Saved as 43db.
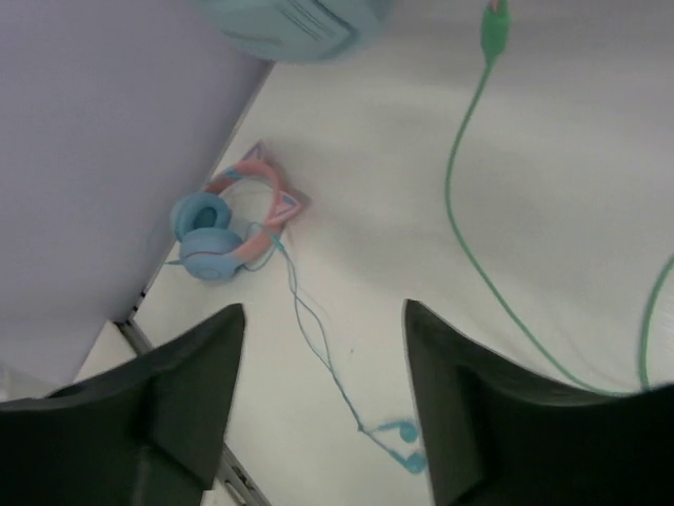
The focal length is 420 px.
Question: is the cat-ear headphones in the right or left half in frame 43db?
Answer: Left

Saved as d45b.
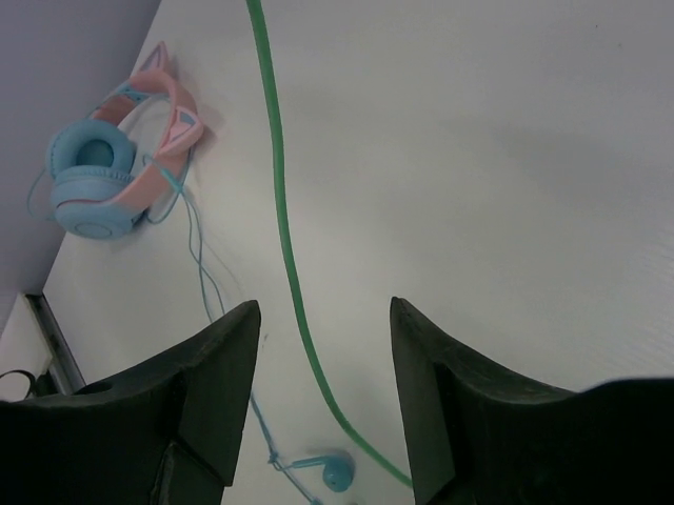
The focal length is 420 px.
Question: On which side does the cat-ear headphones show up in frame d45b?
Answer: Left

